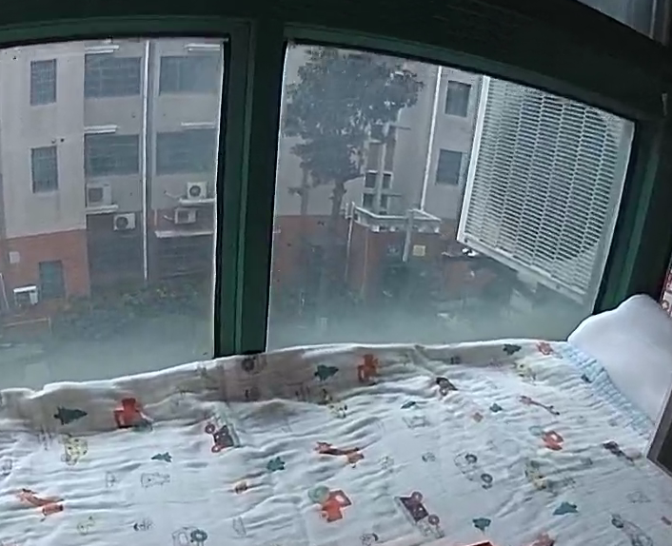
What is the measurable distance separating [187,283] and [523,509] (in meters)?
0.409

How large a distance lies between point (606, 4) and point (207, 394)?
74.9 centimetres

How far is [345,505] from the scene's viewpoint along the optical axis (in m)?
0.481

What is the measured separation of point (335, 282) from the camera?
2.251ft

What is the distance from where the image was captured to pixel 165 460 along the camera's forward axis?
0.506 meters

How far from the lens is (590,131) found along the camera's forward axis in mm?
794

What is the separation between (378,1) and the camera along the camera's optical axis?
1.778 feet

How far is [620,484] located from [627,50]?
22.25 inches

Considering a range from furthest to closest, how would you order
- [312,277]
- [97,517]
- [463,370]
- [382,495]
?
[463,370] > [312,277] > [382,495] > [97,517]

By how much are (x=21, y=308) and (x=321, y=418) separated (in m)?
0.333

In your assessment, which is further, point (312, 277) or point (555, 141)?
point (555, 141)

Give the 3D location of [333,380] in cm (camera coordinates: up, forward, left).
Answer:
(-12.1, 65.4, 0.3)

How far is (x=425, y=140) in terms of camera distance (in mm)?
678

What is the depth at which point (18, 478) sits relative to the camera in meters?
0.446

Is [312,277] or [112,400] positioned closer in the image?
[112,400]

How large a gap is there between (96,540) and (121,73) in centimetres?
41.9

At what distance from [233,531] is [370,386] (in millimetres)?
278

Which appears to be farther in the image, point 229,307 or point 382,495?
point 229,307

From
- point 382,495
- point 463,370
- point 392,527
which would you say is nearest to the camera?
point 392,527

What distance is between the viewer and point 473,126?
0.702 m

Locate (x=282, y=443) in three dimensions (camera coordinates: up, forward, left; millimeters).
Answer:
(-165, 549, 52)

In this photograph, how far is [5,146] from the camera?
1.575 ft

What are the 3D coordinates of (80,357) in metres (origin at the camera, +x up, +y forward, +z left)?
(-0.078, 0.574, 0.269)
